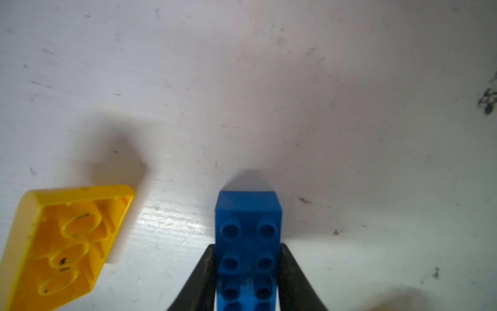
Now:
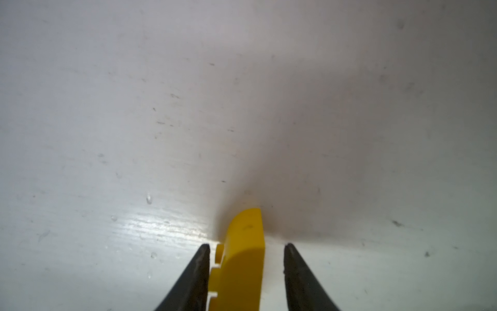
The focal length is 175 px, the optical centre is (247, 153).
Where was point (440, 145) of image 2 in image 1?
[345, 119]
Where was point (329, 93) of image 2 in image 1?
[224, 57]
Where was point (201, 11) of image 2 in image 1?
out of view
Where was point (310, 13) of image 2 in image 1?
out of view
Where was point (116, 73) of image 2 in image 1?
out of view
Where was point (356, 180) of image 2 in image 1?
[260, 154]
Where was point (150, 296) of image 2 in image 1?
hidden
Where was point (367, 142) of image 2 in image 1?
[269, 113]
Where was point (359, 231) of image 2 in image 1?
hidden
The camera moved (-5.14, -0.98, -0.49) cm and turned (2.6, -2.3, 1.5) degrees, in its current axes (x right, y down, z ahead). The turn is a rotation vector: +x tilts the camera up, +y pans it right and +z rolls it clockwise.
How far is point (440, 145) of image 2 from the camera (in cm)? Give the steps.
Same point in image 1: (345, 119)
Lens distortion: small
Without the rotation = (345, 119) rotated by (-2.6, 2.3, -1.5) degrees = (353, 124)
Parallax in x = 353 - 440 = -87 px
Pixels from centre = 353 - 247 = 106 px
Depth = (focal length * move right - pixels from centre * move ahead) / parallax = (175 * (-5.14) - 106 * (-0.49)) / (-87) = (-899.5 - (-51.94)) / (-87) = -847.56 / (-87) = 9.7 cm
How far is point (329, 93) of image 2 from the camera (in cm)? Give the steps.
Same point in image 1: (224, 57)
Lens distortion: small, but non-square pixels can throw off triangulation
Depth by eye: about 9.1 cm
